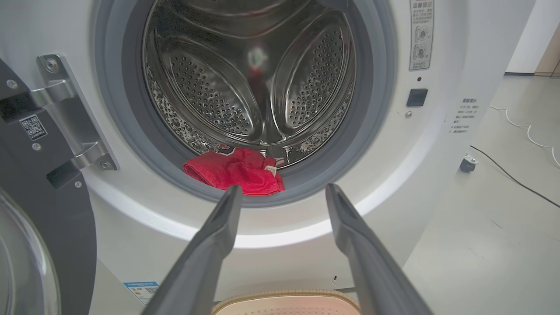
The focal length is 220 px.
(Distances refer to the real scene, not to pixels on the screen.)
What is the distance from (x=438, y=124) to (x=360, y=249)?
0.824 feet

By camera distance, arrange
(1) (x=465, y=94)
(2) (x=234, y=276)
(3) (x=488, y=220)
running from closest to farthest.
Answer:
(1) (x=465, y=94) < (2) (x=234, y=276) < (3) (x=488, y=220)

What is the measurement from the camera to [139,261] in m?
0.33

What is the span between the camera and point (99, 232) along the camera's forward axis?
0.942ft

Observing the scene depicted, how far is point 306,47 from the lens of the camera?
1.477ft

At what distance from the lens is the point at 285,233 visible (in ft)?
1.12

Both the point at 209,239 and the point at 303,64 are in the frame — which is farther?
the point at 303,64

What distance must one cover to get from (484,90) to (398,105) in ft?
0.30

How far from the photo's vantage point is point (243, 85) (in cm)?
49.2

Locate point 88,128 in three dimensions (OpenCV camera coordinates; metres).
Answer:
(-0.205, -0.031, 0.220)

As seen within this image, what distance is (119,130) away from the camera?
22.8 centimetres

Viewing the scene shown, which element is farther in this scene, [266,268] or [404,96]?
[266,268]

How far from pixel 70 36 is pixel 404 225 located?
475mm

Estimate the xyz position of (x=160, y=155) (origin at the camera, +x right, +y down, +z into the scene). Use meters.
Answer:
(-0.143, -0.003, 0.255)

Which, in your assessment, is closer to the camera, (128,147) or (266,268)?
(128,147)

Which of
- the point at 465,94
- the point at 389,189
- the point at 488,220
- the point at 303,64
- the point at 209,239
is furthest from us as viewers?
the point at 488,220

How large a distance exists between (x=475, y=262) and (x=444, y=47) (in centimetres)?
59.8

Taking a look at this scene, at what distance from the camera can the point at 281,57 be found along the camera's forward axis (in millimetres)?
455

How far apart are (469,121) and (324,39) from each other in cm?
31.9

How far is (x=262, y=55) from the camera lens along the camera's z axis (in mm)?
451

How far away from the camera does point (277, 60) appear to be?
45.8 centimetres

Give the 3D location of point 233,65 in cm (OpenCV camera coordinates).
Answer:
(-10.2, -20.4, 46.7)

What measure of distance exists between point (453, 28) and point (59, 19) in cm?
35.9
